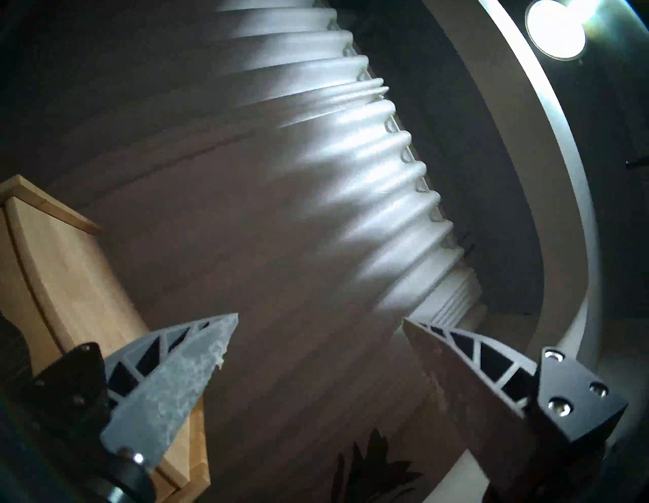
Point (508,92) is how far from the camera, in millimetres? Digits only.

782

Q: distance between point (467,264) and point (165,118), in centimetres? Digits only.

206.3

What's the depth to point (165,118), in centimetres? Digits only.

96.3

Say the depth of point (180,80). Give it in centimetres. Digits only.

100.1

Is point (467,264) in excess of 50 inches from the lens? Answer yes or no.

Yes

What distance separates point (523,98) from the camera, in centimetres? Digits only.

74.7

